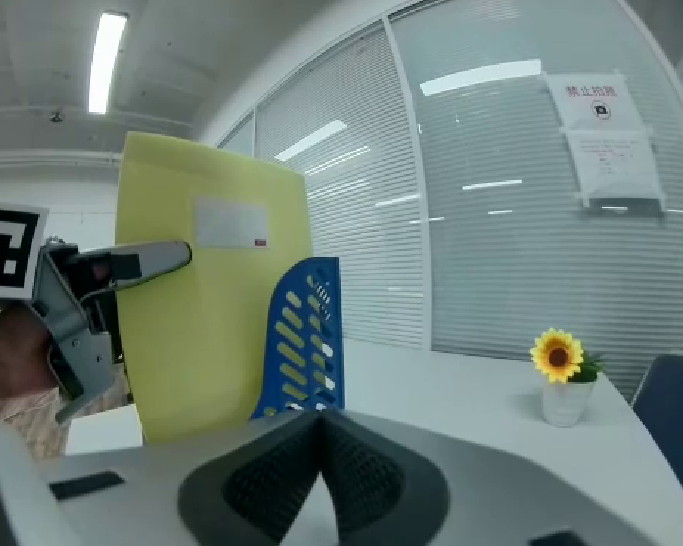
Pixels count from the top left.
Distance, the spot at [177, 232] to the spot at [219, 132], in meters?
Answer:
2.34 m
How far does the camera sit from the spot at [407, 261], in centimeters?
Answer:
86 cm
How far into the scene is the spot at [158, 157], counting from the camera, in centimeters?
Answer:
17 cm
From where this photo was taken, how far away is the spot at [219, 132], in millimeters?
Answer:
1807 mm
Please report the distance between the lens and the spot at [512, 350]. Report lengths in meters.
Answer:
0.63 m
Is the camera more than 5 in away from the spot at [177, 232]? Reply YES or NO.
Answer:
YES
